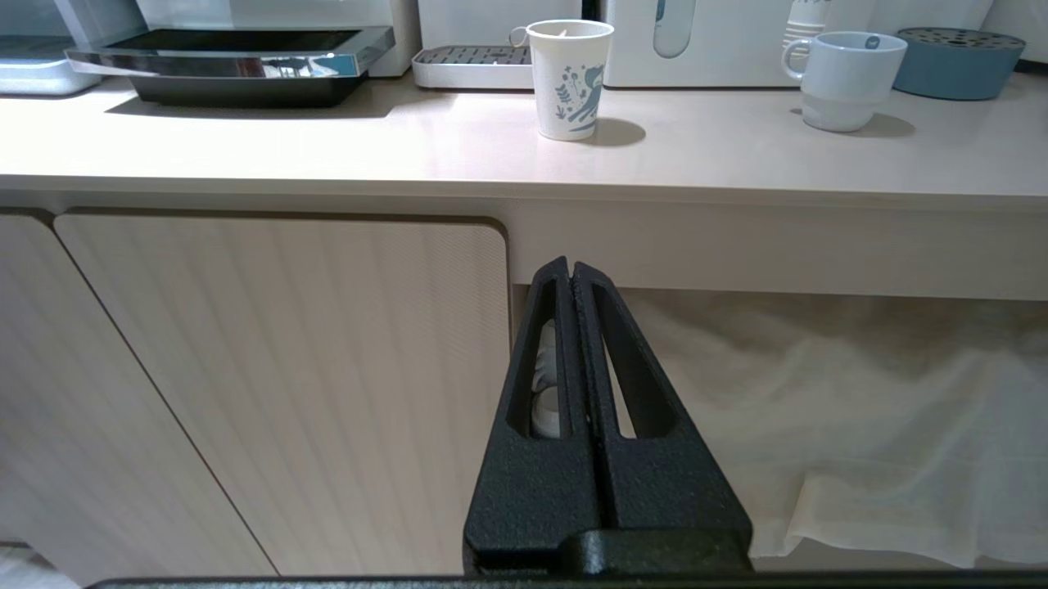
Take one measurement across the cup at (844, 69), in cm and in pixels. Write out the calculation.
Physical size ≈ 9.4 cm
Edges: (844, 32), (844, 131)
Size in the image = 131 - 32 = 99 px
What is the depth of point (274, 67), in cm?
51.4
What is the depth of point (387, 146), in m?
0.484
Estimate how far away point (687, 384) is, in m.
0.708
